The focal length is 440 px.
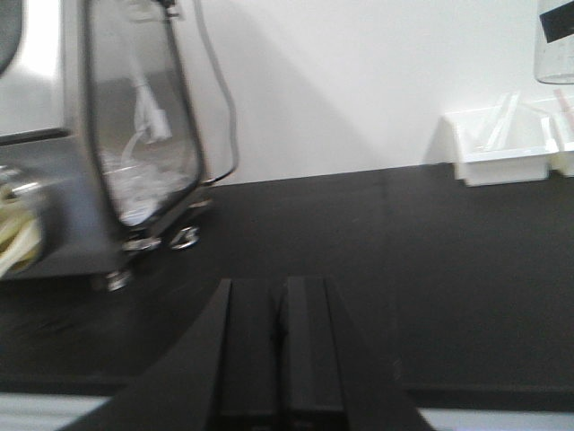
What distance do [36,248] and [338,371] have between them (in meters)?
0.655

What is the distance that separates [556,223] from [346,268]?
0.302 meters

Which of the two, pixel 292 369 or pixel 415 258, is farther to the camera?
pixel 415 258

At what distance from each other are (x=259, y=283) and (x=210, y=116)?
104.4 centimetres

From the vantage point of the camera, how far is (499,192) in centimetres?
78.2

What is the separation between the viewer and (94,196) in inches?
24.49

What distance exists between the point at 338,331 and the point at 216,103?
3.479 feet

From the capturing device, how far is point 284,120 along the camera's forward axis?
108.6 cm

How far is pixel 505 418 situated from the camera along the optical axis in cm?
35.7

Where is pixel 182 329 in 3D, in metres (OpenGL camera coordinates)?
(-0.114, -0.162, -0.534)

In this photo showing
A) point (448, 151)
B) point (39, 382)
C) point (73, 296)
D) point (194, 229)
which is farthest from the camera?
point (448, 151)

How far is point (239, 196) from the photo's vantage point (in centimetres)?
104.2

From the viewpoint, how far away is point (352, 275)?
0.592 metres

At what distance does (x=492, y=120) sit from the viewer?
975 mm

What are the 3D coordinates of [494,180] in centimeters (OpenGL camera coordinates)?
(39.6, 2.7, -81.8)

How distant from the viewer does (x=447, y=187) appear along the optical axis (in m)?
0.853

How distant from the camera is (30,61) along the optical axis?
1.956 ft

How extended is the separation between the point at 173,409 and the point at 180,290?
1.940ft

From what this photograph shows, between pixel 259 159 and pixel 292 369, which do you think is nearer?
pixel 292 369

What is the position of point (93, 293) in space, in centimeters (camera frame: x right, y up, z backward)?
(-27.8, -14.8, -67.5)

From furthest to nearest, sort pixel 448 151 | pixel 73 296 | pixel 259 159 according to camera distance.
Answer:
pixel 259 159
pixel 448 151
pixel 73 296

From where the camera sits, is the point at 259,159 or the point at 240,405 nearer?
the point at 240,405

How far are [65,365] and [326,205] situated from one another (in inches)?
20.73
